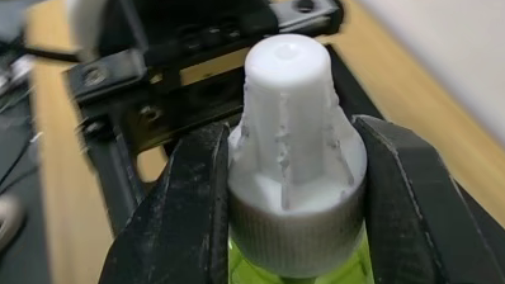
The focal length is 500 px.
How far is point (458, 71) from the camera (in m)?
0.365
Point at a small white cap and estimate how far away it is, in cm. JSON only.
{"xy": [296, 148], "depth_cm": 8.0}
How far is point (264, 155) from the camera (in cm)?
8.2
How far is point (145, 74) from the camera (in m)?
0.127
